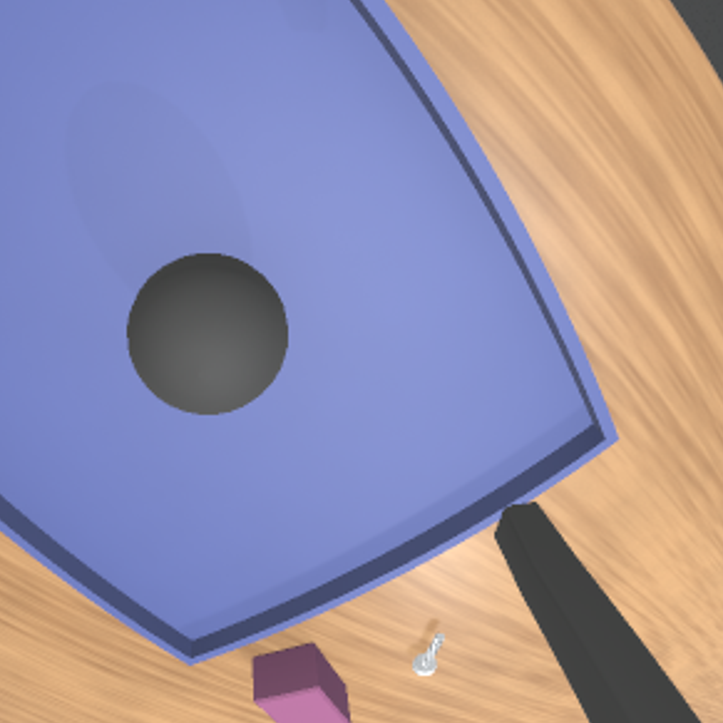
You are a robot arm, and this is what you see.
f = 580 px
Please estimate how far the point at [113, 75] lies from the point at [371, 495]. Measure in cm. 15.6
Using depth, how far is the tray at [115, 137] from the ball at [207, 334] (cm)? 5.9
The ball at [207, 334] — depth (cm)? 11.8
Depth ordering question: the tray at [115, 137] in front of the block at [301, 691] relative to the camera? Yes.
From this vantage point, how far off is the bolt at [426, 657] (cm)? 25.8
